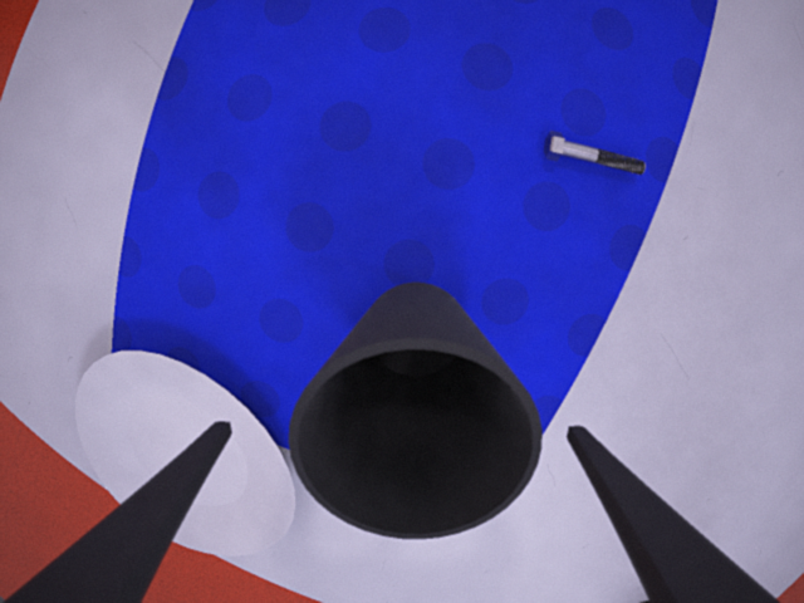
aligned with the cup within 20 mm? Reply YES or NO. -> NO
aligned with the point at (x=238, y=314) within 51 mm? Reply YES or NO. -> NO
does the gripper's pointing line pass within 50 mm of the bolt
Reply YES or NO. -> NO
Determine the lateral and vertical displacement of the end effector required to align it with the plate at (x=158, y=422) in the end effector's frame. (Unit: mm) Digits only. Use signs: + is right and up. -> -160, -75
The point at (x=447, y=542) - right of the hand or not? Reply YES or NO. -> YES
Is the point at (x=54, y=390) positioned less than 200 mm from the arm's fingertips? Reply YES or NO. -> NO
